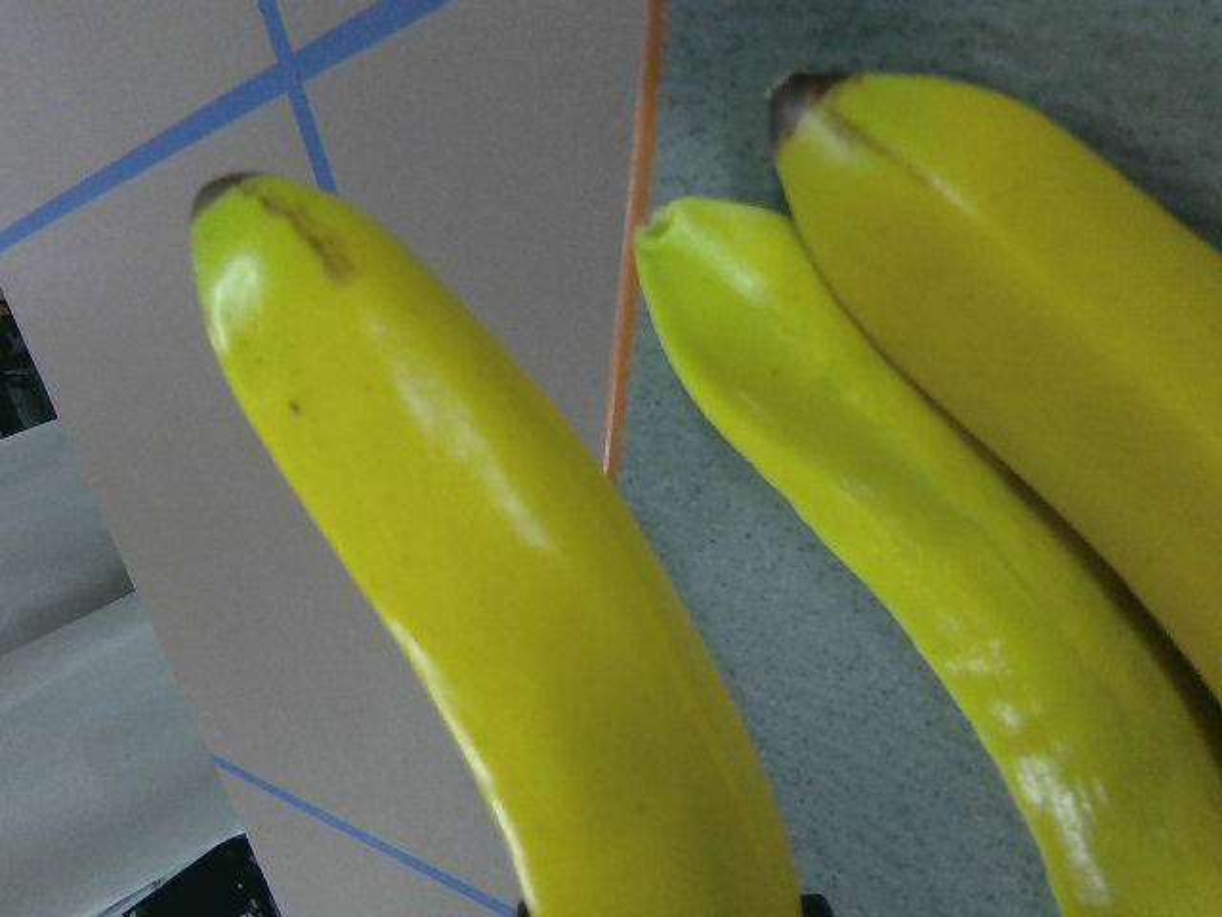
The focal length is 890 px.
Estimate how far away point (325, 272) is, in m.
0.121
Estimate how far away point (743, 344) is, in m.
0.144
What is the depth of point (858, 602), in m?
0.185
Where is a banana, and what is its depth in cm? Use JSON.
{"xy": [510, 574], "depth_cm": 11.2}
